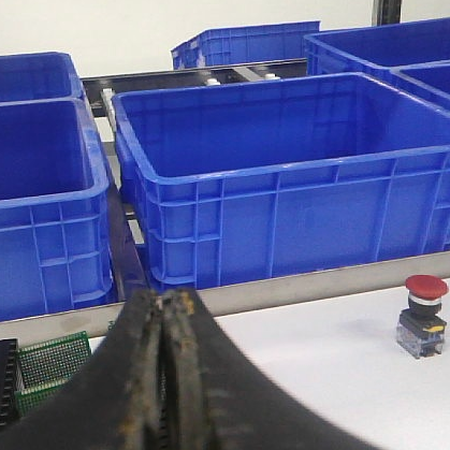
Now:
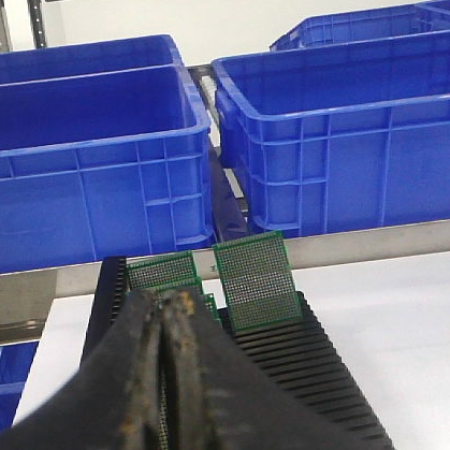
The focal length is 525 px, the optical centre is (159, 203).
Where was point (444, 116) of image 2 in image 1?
[326, 179]
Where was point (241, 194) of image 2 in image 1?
[140, 240]
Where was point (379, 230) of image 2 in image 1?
[267, 281]
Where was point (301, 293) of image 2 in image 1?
hidden
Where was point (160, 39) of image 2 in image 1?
[58, 58]
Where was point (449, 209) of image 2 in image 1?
[329, 259]
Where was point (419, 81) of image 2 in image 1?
[306, 120]
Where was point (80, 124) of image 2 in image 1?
out of view
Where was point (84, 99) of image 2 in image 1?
out of view
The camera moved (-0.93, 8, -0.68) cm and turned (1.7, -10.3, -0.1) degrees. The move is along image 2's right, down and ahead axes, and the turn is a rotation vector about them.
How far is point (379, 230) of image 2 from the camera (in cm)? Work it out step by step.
Same point in image 1: (267, 281)
Lens distortion: small
Without the rotation = (267, 281) rotated by (-1.7, 10.3, 0.1) degrees = (371, 302)
Shift in y = 302 - 230 = 72 px
Pixels from centre = 302 - 203 = 99 px
Depth = (focal length · move down - pixels from centre · move ahead) / shift = (525 · 8 - 99 · (-0.68)) / 72 = (4200 - (-67.32)) / 72 = 4267.32 / 72 = 59.3 cm
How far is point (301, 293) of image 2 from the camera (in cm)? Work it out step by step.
Same point in image 1: hidden, so can't triangulate
Estimated depth ≈ 47.2 cm
